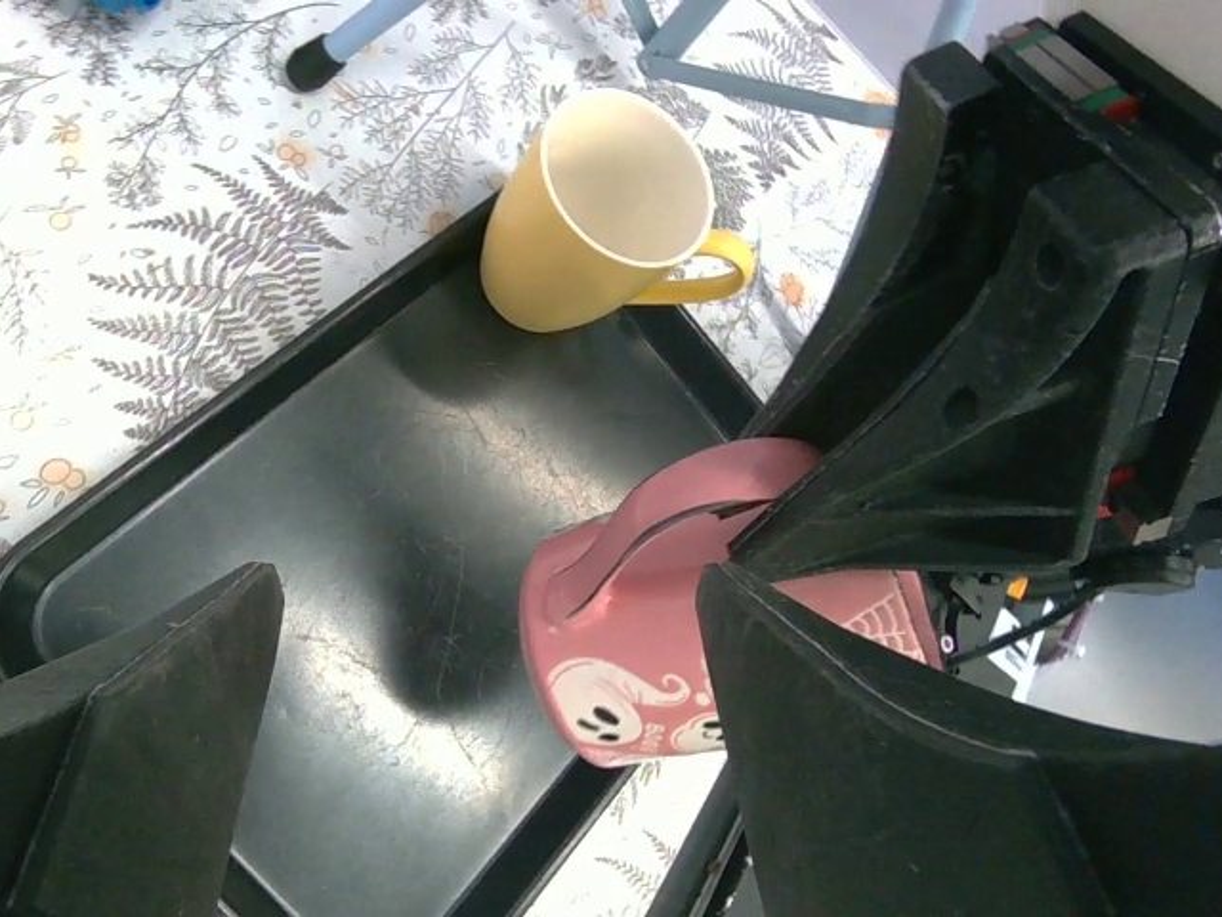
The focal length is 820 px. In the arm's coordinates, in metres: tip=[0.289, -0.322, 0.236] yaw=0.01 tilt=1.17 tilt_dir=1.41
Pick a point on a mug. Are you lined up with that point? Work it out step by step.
Mug: at (606, 201)
Going straight down, the gripper lands at: (299, 637)
Error right in the picture ≈ 0.121 m
Error up in the picture ≈ 0.206 m
Picture right, in the arm's axes = (cos(yaw), sin(yaw)) = (cos(0.01), sin(0.01)) = (1.000, 0.010)
Picture up, in the arm's axes = (-sin(yaw), cos(yaw)) = (-0.010, 1.000)
Move = error right × picture right + error up × picture up = 0.121 × (1.000, 0.010) + 0.206 × (-0.010, 1.000) = (0.119, 0.207) m
New position = tip + move = (0.289, -0.322) + (0.119, 0.207) = (0.408, -0.115) m
Length of the move = √(0.119² + 0.207²) = 0.239 m
Lined up (within 0.02 m)? 0.239 ≥ 0.02, so no
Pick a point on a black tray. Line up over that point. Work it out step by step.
Black tray: at (432, 434)
Going straight down, the gripper lands at: (299, 637)
Error right in the picture ≈ 0.055 m
Error up in the picture ≈ 0.095 m
Picture right, in the arm's axes = (cos(yaw), sin(yaw)) = (cos(0.01), sin(0.01)) = (1.000, 0.010)
Picture up, in the arm's axes = (-sin(yaw), cos(yaw)) = (-0.010, 1.000)
Move = error right × picture right + error up × picture up = 0.055 × (1.000, 0.010) + 0.095 × (-0.010, 1.000) = (0.054, 0.096) m
New position = tip + move = (0.289, -0.322) + (0.054, 0.096) = (0.343, -0.226) m
Length of the move = √(0.054² + 0.096²) = 0.110 m
Already lined up (within 0.02 m)? 0.110 ≥ 0.02, so no
